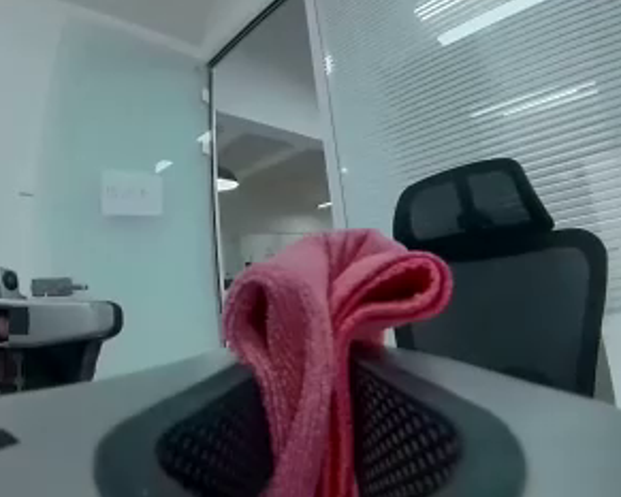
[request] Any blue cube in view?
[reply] No.
